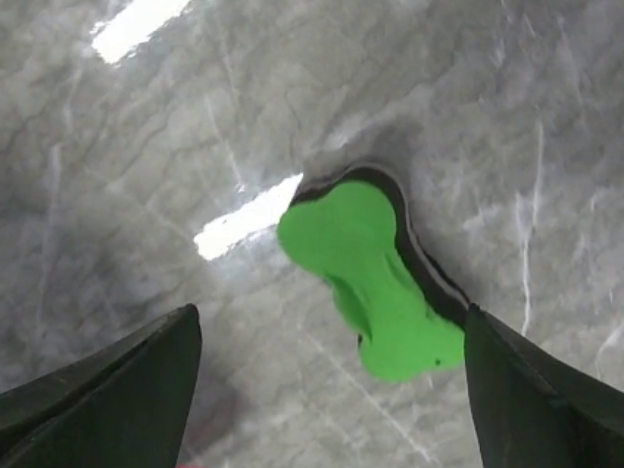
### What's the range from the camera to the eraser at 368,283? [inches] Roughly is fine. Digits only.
7

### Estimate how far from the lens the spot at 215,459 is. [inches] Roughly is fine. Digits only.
10

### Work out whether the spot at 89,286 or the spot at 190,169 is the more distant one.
spot at 89,286

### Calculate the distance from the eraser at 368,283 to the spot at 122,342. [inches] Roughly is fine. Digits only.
3

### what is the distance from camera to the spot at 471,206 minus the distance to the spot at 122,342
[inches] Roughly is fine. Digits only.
2

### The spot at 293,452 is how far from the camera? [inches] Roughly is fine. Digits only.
10

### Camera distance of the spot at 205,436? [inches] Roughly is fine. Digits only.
10

